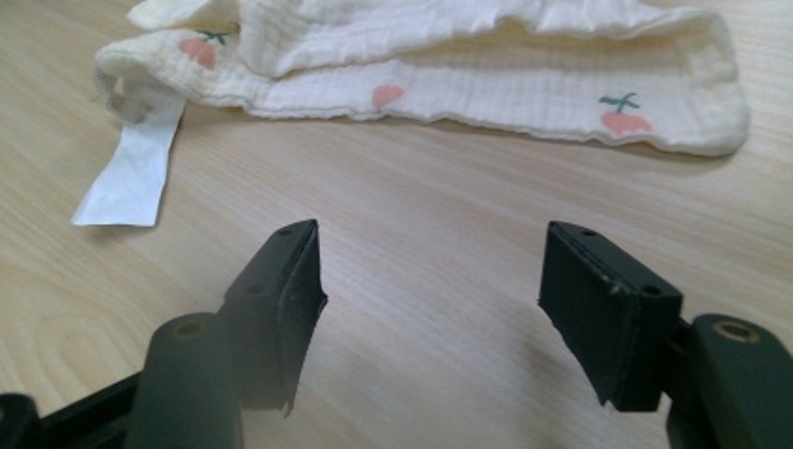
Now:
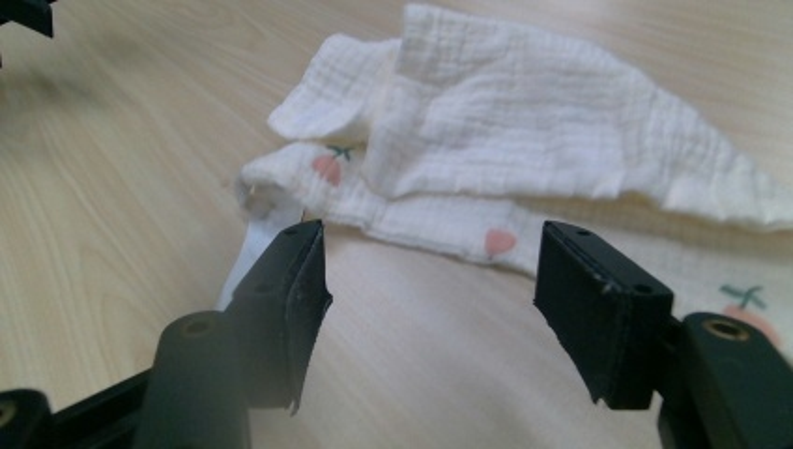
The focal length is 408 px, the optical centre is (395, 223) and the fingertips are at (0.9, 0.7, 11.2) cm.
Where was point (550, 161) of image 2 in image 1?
[432, 16]
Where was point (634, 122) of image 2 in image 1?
out of view
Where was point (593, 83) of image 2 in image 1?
out of view
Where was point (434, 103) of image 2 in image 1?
out of view
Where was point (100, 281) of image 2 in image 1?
out of view
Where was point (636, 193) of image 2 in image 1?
[510, 17]
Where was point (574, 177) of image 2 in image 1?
[453, 18]
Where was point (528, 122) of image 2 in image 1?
out of view
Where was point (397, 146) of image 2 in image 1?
[272, 21]
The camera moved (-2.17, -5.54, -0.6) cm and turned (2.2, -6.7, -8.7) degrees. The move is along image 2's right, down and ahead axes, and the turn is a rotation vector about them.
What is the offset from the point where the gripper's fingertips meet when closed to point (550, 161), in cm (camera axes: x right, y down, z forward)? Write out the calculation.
Match in image 1: (432, 16)
Lens distortion: small
With the camera's turn undone = (432, 16) rotated by (-2.2, 6.7, 8.7) degrees = (510, 43)
Parallax in y = 43 − 161 = -118 px
Pixels from centre = 43 − 223 = -180 px
Depth = (focal length × move down − pixels from centre × move ahead) / parallax = (408 × (-5.54) − (-180) × (-0.6)) / (-118) = (-2260.32 − 108) / (-118) = -2368.32 / (-118) = 20.1 cm
Right of the camera = (x − centre x) × depth / focal length = (550 − 395) × 20.1 / 408 = 7.6 cm
Down from the camera = (y − centre y) × depth / focal length = (161 − 223) × 20.1 / 408 = -3.1 cm
Offset = (right, down, depth) − fingertips = (7.6, -3.1, 20.1) − (0.9, 0.7, 11.2) = (6.7, -3.8, 8.9) cm
Between the fingers? no
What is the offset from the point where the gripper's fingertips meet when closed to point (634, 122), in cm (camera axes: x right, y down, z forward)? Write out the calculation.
Match in image 1: out of view, so can't triangulate
Depth by eye ≈ 18.8 cm
Right of the camera = (x − centre x) × depth / focal length = (634 − 395) × 18.8 / 408 = 11.0 cm
Down from the camera = (y − centre y) × depth / focal length = (122 − 223) × 18.8 / 408 = -4.7 cm
Offset = (right, down, depth) − fingertips = (11.0, -4.7, 18.8) − (0.9, 0.7, 11.2) = (10.1, -5.4, 7.6) cm
Between the fingers? no
